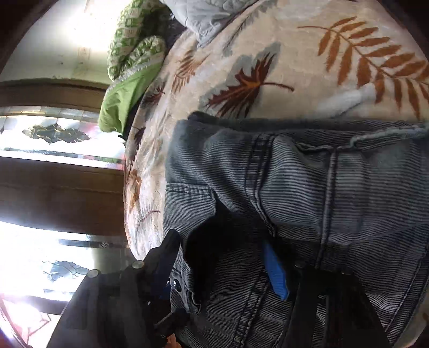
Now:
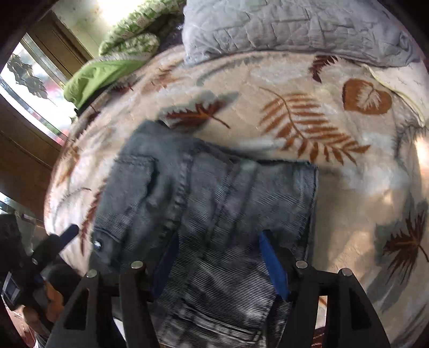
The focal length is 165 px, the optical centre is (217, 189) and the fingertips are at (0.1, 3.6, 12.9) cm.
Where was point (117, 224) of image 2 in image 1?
[182, 266]
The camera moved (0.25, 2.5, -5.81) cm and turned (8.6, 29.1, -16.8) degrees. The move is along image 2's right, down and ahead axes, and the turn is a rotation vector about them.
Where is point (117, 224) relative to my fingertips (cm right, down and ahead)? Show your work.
Match in image 1: (182, 266)
Lens distortion: too large to triangulate
Estimated depth ≈ 13.6 cm
Right of the camera ≈ -9.7 cm
Down from the camera ≈ 3.5 cm
From the fingertips = (right, down, depth) − fingertips = (-9.7, 3.5, 13.6) − (0.1, 3.6, 12.9) = (-9.8, -0.1, 0.7) cm
Is that point where the fingertips would close? no
